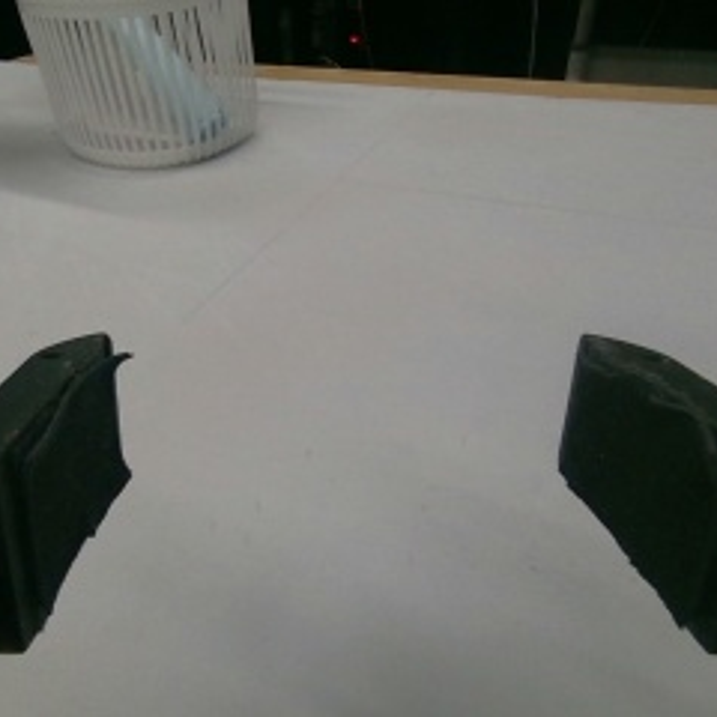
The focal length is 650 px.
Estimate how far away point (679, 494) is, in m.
0.076
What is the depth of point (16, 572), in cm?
6.9
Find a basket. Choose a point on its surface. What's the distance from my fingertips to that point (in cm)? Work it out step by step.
Where the fingertips would meet: at (340, 396), depth ≈ 11.2 cm
Basket: at (141, 73), depth ≈ 32.6 cm
Forward = object depth - fingertip depth = 32.6 - 11.2 = 21.4 cm
Right of the fingertips ≈ -8.3 cm
Down from the fingertips ≈ -15.0 cm
Straight-line distance = √(forward² + right² + down²) = √(21.4² + (-8.3)² + (-15.0)²) = 27.4 cm
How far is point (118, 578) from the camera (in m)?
0.164
